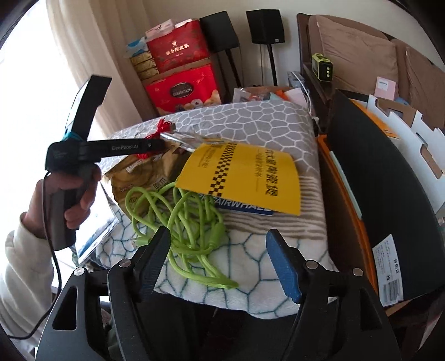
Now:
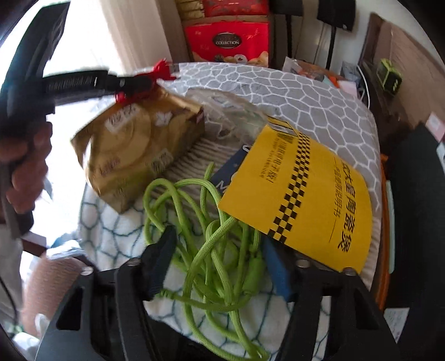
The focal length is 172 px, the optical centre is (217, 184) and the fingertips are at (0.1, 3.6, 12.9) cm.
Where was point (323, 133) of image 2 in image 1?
[253, 138]
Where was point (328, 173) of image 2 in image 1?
[249, 156]
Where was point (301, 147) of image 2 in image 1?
[227, 148]
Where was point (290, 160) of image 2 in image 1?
[218, 159]
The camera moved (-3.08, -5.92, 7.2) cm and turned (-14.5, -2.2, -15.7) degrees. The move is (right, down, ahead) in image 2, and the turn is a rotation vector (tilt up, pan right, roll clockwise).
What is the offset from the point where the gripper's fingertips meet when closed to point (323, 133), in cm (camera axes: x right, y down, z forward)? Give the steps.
Same point in image 1: (253, 138)
Lens distortion: too large to triangulate
Depth: about 17.1 cm
Right of the camera: about 12.6 cm
Down from the camera: about -6.1 cm
Offset = (right, down, depth) - fingertips = (12.6, -6.1, 17.1) - (0.1, 3.6, 12.9) = (12.5, -9.7, 4.2) cm
Is that point where the fingertips would close? no
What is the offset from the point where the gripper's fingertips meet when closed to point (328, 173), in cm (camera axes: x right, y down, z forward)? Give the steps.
Same point in image 1: (249, 156)
Lens distortion: too large to triangulate
Depth: about 11.8 cm
Right of the camera: about 8.9 cm
Down from the camera: about -0.9 cm
Offset = (right, down, depth) - fingertips = (8.9, -0.9, 11.8) - (0.1, 3.6, 12.9) = (8.8, -4.5, -1.1) cm
Is that point where the fingertips would close? no
